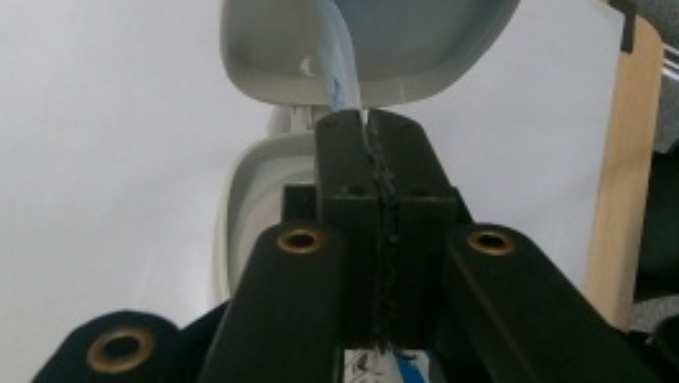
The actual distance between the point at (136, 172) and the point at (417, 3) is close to 0.173 metres.
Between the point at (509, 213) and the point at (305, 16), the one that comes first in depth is the point at (305, 16).
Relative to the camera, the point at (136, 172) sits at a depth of 0.265 metres.
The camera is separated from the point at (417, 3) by 0.145 metres.
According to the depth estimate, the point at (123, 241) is 0.254 metres from the camera.
